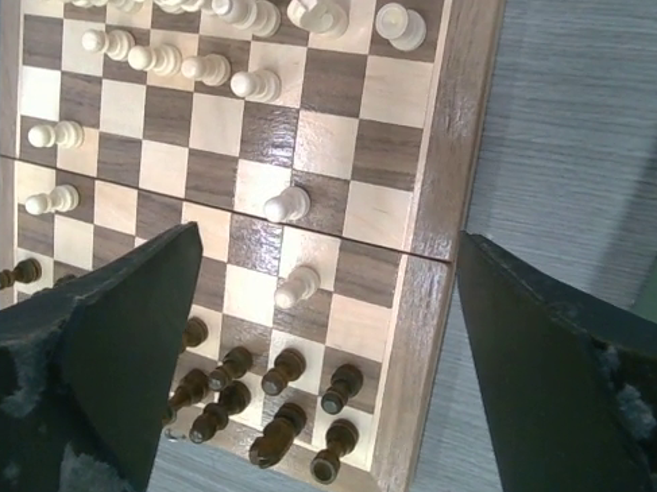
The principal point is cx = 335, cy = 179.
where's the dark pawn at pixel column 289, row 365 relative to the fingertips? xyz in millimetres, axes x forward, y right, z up [119, -21, -77]
